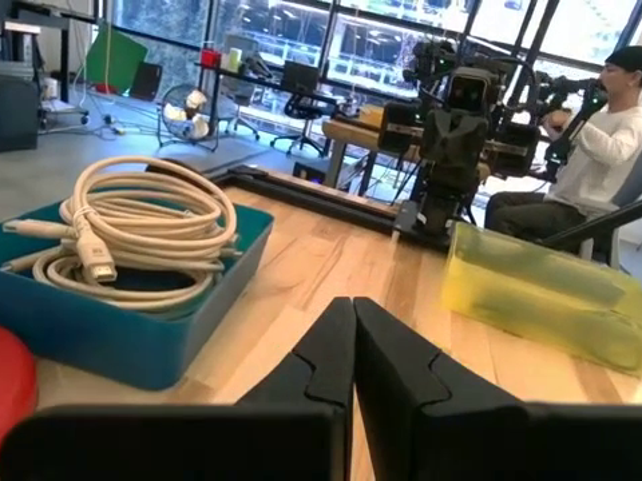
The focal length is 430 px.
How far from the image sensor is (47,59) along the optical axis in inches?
166.38

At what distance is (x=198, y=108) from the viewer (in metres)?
4.672

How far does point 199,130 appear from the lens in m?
4.665

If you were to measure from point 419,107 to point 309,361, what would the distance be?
0.555 meters

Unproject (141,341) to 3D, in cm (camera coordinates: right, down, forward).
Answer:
(-11.9, 6.7, 28.2)

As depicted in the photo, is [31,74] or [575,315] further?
[31,74]

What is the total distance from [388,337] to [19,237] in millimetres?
384

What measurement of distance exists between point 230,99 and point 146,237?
193.13 inches

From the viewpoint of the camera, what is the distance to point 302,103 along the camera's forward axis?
469.5cm

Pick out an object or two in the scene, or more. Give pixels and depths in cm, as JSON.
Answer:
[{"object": "seated person", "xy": [579, 140], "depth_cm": 195.8}, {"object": "beige coils", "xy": [138, 229], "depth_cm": 35.0}]

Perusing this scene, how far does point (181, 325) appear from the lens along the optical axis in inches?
11.11

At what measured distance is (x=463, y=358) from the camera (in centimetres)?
44.4

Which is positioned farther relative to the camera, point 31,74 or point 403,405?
point 31,74

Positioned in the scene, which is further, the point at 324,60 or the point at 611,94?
the point at 324,60

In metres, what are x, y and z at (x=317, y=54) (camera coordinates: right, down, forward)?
(-0.039, -2.045, 4.760)

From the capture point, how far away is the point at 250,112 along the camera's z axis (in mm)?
4919

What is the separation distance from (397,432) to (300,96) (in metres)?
4.839

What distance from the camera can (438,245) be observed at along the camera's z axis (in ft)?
2.367
